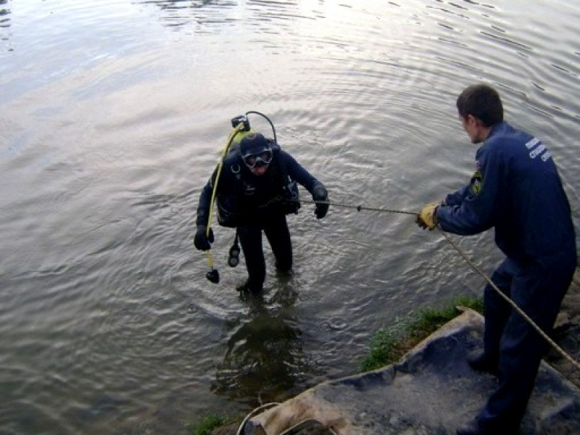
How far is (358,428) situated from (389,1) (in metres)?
14.1

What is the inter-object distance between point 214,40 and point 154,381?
10329 mm

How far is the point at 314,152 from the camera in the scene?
31.7 ft

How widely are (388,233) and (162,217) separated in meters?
3.19

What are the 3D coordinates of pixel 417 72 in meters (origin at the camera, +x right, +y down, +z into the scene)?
(2.70, -3.07, 12.12)

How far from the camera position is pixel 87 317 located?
666 cm

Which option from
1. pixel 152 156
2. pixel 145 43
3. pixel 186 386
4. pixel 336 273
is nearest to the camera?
pixel 186 386

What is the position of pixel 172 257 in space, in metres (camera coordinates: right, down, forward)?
(-1.52, 0.52, 7.51)

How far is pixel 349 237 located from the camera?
773 cm

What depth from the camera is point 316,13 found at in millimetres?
15462

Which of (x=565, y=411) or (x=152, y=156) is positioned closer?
(x=565, y=411)

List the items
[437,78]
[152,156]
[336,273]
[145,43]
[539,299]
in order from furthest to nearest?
[145,43] > [437,78] > [152,156] > [336,273] > [539,299]

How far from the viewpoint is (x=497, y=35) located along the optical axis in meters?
13.2

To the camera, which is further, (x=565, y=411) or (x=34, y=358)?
(x=34, y=358)

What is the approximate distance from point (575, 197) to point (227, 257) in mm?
4957

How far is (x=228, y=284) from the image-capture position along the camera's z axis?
7.04 m

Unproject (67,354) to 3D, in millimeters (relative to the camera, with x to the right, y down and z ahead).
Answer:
(-2358, 1455, 6194)

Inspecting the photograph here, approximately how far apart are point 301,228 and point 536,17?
9798 mm

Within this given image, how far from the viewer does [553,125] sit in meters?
9.91

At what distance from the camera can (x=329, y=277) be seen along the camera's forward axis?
7.02m

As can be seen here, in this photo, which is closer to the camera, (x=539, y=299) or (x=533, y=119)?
(x=539, y=299)

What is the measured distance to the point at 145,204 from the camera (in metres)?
8.64

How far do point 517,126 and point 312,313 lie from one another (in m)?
5.63
